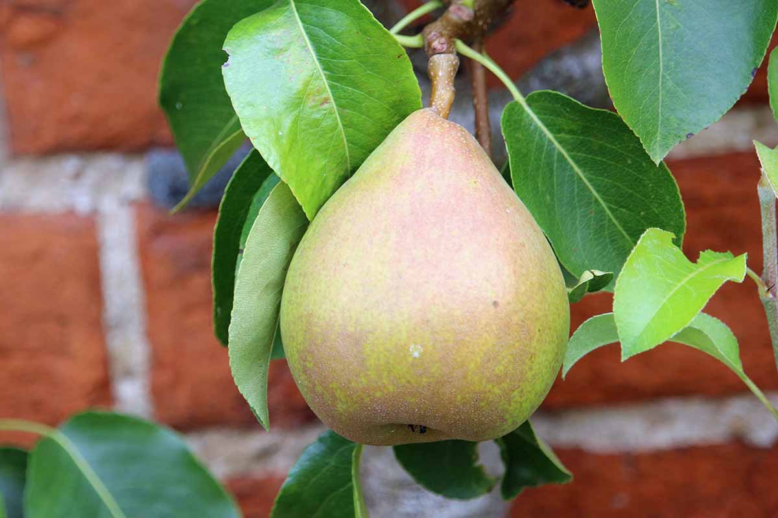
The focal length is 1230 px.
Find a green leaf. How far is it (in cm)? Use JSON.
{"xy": [262, 295], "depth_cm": 35.6}
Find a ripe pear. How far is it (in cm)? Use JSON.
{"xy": [423, 297], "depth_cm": 32.0}
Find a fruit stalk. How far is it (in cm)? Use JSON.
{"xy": [443, 82], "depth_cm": 36.6}
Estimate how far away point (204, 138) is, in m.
0.434
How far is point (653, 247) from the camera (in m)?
0.338
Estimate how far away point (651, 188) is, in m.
0.377
